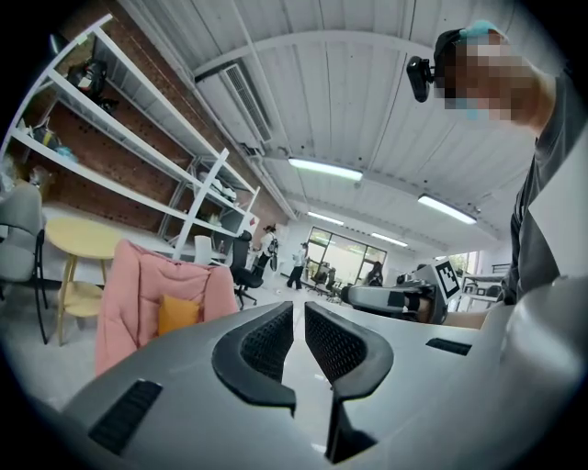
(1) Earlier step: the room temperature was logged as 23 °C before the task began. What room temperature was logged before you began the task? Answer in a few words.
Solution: 23 °C
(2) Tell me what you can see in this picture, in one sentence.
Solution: A fisheye view of a large room with white shelves against a brick wall, a pink chair with an orange-yellow cushion, a round yellow table, and a person with a blurred face at the right.
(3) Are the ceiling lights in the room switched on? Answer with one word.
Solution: Yes
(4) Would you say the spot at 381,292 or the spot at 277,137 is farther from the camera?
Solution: The spot at 277,137
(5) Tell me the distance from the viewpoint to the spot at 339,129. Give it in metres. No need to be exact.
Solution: 1.6 m
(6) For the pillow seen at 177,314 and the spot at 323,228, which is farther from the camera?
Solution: The spot at 323,228
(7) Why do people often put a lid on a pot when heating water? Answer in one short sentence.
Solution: A lid keeps the heat in, so the water boils sooner.
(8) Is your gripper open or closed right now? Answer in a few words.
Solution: Nearly closed, with a narrow gap
